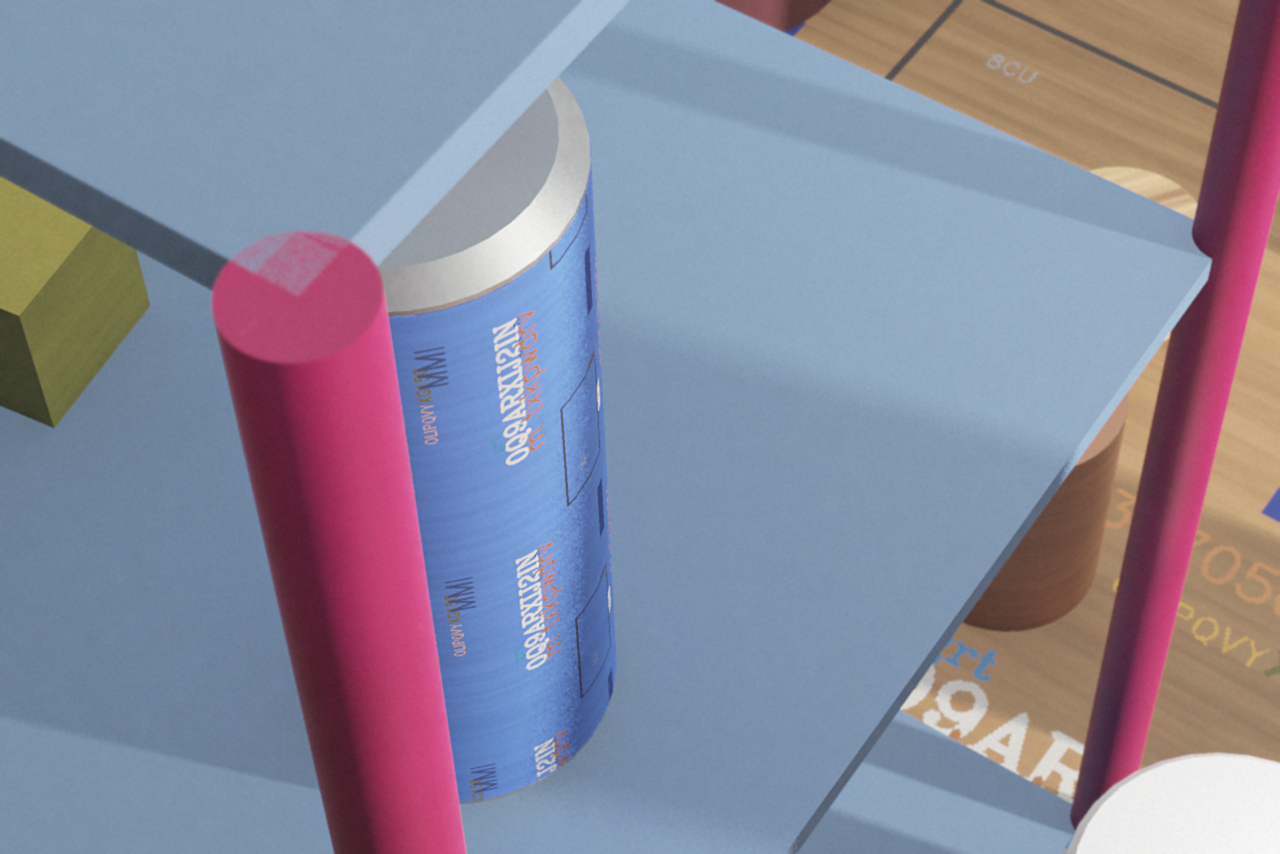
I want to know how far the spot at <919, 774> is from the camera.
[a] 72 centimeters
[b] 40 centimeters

a

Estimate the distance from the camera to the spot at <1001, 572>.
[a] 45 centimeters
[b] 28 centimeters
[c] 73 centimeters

c

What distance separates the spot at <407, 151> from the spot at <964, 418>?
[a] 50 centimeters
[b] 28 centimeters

b

